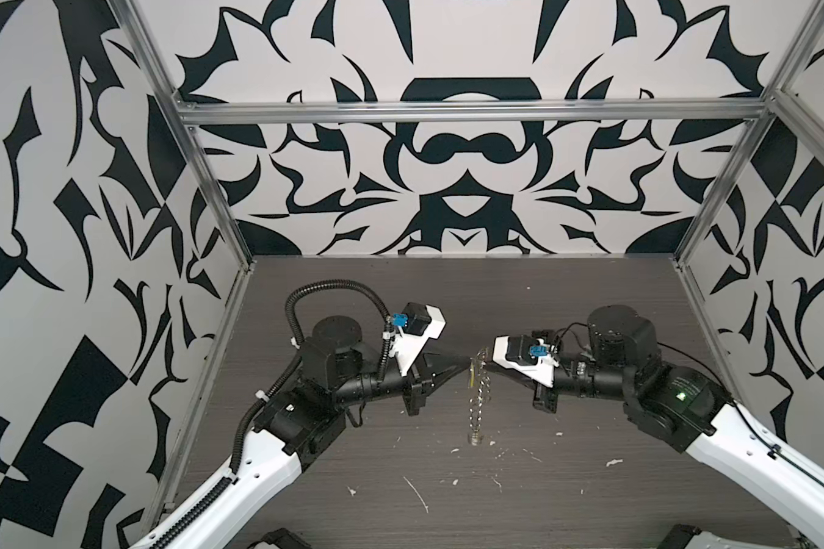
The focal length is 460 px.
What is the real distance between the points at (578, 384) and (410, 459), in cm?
44.6
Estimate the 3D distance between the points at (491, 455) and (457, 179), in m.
0.625
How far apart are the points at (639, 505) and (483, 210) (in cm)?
72.6
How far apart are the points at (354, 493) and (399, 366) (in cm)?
38.5
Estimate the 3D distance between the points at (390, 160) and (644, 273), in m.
0.726
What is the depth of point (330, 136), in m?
1.007
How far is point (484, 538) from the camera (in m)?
0.802
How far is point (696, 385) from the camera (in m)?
0.506
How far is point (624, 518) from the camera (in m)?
0.827
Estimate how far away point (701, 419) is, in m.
0.478
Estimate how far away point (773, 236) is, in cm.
94.5
